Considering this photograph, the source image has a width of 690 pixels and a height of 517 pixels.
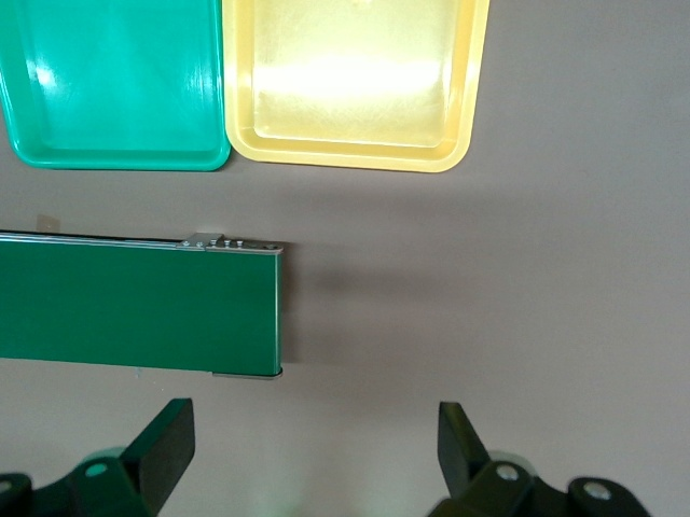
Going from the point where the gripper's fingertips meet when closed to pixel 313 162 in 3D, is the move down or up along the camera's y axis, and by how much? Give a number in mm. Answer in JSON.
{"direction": "up", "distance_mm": 169}

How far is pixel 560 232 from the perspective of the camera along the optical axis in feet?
1.64

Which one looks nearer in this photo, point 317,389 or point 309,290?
point 309,290

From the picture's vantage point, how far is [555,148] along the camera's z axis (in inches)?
18.52

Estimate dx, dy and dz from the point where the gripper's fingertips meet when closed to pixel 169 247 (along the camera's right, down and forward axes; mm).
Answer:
(-185, -74, 293)

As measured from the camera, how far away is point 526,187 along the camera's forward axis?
0.48 meters

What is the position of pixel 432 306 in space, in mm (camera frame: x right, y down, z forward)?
(109, 59, 533)

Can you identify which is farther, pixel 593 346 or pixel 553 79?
pixel 593 346

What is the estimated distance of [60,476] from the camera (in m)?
0.64

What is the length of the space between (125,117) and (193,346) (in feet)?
0.91

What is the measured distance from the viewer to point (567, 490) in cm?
10.2

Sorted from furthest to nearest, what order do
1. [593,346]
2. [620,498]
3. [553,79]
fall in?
1. [593,346]
2. [553,79]
3. [620,498]

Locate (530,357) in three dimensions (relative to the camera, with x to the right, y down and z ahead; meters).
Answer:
(0.242, 0.128, 0.549)

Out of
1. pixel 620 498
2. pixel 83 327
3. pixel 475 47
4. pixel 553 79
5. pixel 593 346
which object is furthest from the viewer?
pixel 593 346

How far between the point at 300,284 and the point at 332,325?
0.229ft

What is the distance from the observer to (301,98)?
465 mm

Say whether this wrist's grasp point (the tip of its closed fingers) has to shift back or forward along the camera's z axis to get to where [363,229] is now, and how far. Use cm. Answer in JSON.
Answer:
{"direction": "forward", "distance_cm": 34.4}

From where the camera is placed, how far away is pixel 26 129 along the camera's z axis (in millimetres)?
474

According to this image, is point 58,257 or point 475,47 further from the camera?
point 58,257

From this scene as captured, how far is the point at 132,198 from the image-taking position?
50.8 centimetres

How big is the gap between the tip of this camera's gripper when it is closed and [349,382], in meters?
0.42

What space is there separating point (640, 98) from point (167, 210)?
21.94 inches

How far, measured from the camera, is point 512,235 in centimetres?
50.2

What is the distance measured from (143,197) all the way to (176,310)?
0.15 m

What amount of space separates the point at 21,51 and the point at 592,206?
0.67m

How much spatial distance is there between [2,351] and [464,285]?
0.57 m

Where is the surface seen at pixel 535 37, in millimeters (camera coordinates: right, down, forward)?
(199, -237, 438)
